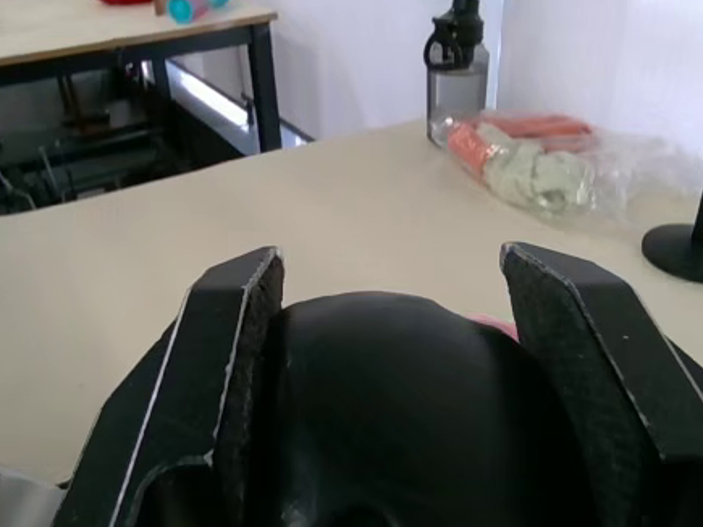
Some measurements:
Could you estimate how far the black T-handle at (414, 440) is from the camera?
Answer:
7cm.
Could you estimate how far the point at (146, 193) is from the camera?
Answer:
84cm.
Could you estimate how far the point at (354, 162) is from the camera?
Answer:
89cm.
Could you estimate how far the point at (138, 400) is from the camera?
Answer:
6cm.
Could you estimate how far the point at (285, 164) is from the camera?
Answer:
90cm.
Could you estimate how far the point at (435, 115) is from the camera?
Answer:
90cm.
